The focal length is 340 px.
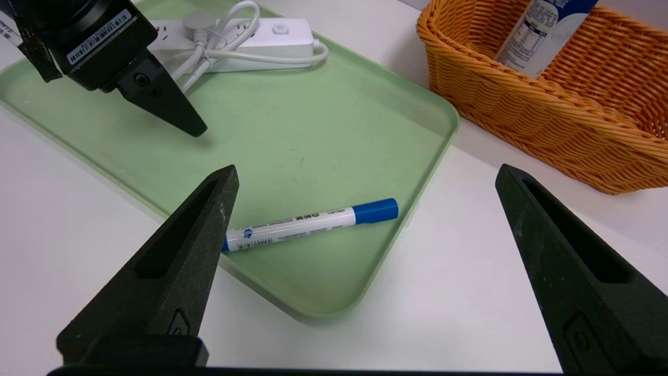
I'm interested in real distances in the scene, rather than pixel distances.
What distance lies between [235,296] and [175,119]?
0.13m

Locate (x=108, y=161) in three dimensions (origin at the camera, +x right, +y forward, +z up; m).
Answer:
(-0.195, 0.287, 0.025)

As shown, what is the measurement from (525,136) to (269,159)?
0.840 ft

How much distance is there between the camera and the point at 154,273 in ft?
0.25

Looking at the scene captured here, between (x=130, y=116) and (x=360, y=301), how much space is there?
267 millimetres

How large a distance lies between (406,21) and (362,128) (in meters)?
0.22

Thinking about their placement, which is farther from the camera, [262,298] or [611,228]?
[611,228]

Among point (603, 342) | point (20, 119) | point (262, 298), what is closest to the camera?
point (603, 342)

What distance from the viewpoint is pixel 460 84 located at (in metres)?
0.33

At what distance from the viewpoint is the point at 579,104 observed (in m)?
0.27

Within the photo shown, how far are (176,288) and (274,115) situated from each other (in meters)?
0.28

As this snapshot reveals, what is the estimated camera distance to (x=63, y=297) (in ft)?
0.75

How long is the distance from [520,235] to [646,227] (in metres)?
0.33

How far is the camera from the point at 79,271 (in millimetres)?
240

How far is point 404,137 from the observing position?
1.124 ft

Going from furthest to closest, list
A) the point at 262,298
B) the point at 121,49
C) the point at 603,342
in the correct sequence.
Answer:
the point at 262,298 → the point at 121,49 → the point at 603,342

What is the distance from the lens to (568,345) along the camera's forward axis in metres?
0.08

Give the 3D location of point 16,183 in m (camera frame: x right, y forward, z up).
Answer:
(-0.256, 0.269, 0.006)

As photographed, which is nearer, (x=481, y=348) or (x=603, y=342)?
(x=603, y=342)

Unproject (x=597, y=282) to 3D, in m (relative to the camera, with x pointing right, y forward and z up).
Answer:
(0.053, 0.069, -0.019)

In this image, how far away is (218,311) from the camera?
237 mm

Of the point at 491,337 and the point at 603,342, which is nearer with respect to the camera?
the point at 603,342

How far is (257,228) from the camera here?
0.25 meters
